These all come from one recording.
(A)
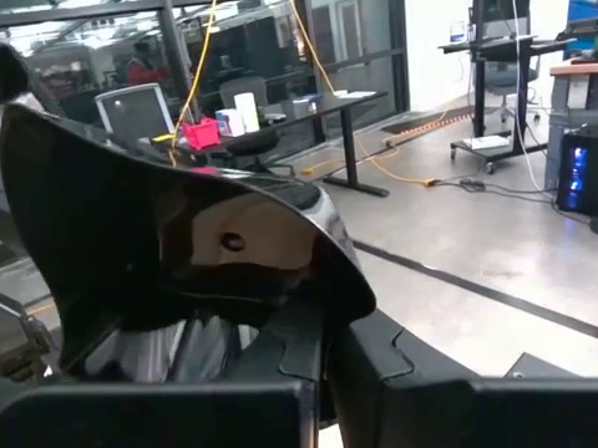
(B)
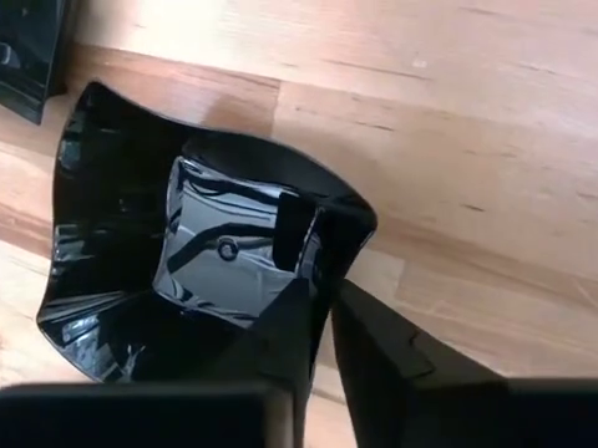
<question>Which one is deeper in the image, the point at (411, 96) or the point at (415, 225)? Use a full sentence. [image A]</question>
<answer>From the camera's viewpoint, the farther of the point at (415, 225) and the point at (411, 96) is the point at (411, 96).</answer>
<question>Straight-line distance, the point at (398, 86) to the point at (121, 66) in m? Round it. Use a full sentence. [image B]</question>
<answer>The segment joining the point at (398, 86) and the point at (121, 66) has a length of 0.1 metres.</answer>
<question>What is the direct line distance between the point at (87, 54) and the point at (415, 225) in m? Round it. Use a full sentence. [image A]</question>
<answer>The distance of the point at (87, 54) from the point at (415, 225) is about 3.0 metres.</answer>
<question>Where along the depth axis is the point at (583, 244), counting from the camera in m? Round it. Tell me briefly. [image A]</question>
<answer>The point at (583, 244) sits 2.2 metres from the camera.</answer>
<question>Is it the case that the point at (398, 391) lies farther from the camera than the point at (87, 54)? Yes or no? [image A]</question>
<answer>no</answer>
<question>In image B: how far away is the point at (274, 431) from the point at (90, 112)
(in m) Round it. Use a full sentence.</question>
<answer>As the crow flies, the point at (90, 112) to the point at (274, 431) is 0.1 metres.</answer>
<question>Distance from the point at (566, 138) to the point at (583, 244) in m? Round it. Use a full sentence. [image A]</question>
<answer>Between the point at (583, 244) and the point at (566, 138), the distance is 0.7 metres.</answer>
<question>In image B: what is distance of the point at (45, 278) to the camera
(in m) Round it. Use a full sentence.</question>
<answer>The distance from the camera to the point at (45, 278) is 0.2 metres.</answer>
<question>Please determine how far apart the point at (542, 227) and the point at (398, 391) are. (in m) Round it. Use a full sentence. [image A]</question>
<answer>The distance from the point at (542, 227) to the point at (398, 391) is 2.8 metres.</answer>
